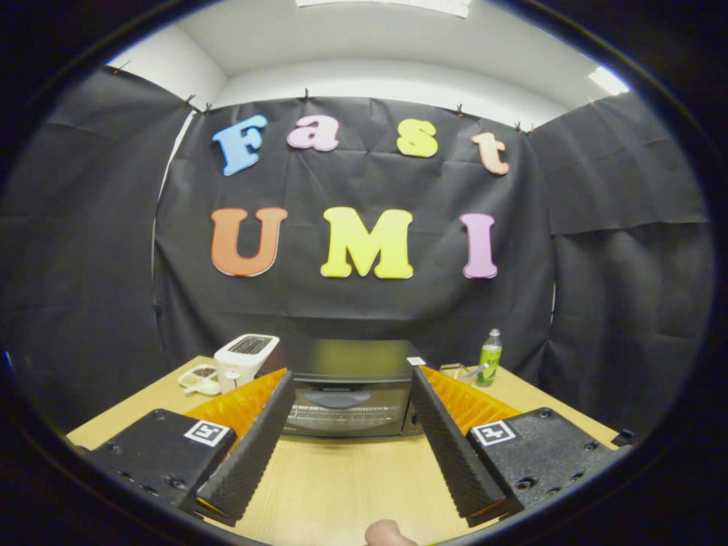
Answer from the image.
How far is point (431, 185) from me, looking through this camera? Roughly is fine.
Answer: ~38 in.
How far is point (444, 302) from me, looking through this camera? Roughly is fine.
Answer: ~35 in.
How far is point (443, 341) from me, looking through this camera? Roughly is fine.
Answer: ~35 in.
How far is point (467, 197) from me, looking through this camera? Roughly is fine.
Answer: ~38 in.
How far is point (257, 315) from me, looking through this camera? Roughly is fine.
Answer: ~32 in.
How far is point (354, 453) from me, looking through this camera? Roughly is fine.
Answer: ~13 in.
